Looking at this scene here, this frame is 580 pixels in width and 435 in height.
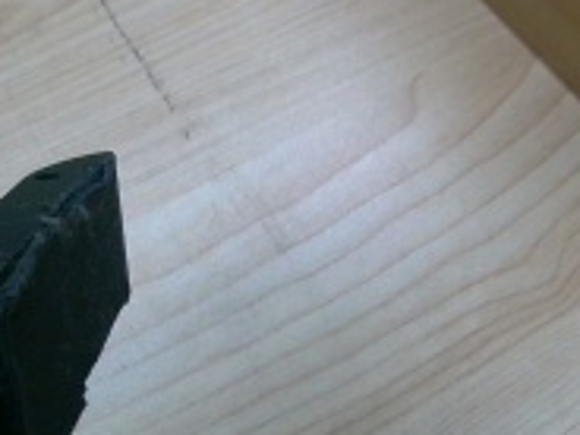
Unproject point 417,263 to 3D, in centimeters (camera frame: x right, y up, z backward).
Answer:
(3.5, -1.2, -18.5)

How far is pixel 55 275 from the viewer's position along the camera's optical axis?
8.3cm

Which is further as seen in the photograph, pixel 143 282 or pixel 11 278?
pixel 143 282

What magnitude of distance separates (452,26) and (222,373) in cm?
13.3

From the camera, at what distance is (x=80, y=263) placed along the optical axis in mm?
89

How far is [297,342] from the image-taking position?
17.5 centimetres

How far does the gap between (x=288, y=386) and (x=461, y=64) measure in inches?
4.52

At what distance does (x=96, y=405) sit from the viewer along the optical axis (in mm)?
169

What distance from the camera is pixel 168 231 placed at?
190 mm

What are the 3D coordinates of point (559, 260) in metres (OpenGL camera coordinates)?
(0.074, -0.012, -0.184)

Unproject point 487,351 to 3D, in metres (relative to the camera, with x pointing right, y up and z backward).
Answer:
(0.051, -0.034, -0.173)

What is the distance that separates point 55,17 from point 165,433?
0.14 metres

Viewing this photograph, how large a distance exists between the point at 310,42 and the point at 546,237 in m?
0.10

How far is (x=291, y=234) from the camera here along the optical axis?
189mm

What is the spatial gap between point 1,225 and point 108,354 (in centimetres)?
9.8

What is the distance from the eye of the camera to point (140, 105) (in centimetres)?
20.9

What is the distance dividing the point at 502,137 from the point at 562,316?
0.187ft

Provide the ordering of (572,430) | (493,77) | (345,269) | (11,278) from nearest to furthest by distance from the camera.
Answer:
(11,278), (572,430), (345,269), (493,77)

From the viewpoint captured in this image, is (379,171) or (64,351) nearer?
(64,351)

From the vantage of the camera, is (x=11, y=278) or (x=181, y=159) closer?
(x=11, y=278)

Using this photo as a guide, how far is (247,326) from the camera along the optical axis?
17.7 centimetres

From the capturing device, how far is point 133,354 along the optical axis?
174 millimetres

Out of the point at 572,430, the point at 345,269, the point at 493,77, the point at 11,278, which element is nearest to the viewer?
the point at 11,278
